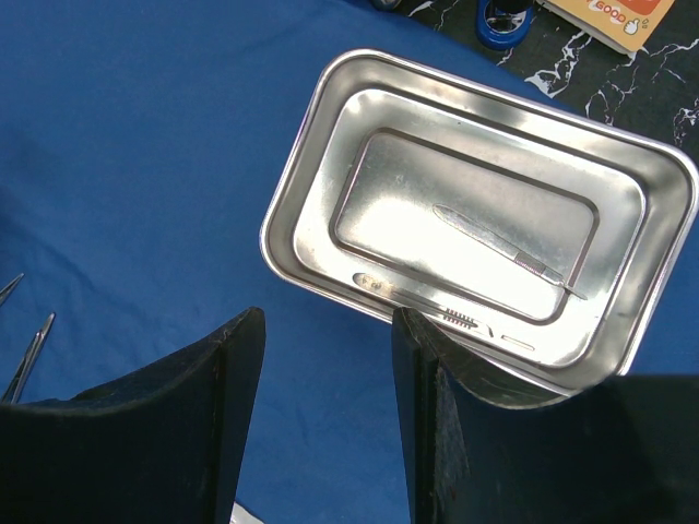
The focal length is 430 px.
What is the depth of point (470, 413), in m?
0.06
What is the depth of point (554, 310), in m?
0.30
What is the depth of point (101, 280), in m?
0.34
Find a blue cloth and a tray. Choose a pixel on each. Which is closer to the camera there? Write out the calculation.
Blue cloth: at (151, 114), depth ≈ 34.1 cm
Tray: at (438, 193), depth ≈ 30.8 cm
Depths: 30.8 < 34.1
Closer to the camera: tray
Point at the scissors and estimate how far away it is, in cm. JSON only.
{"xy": [13, 392], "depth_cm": 35.7}
